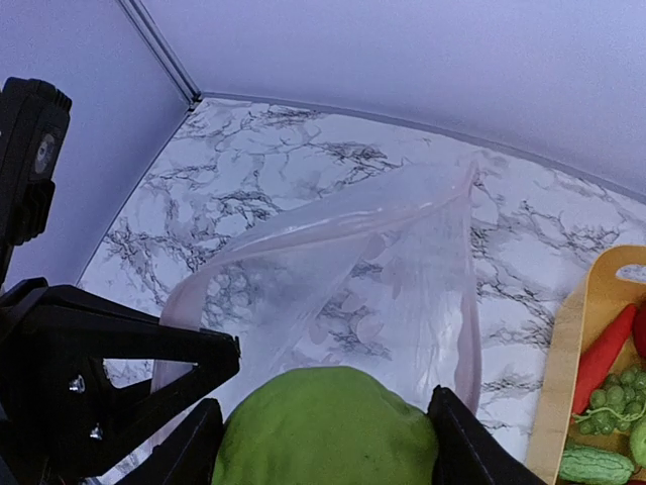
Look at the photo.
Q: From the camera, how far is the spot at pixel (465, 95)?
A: 422mm
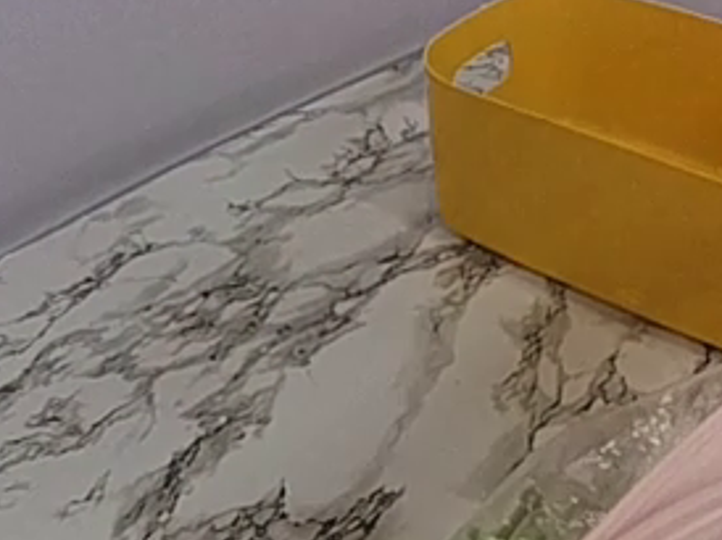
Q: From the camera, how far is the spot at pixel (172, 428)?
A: 451mm
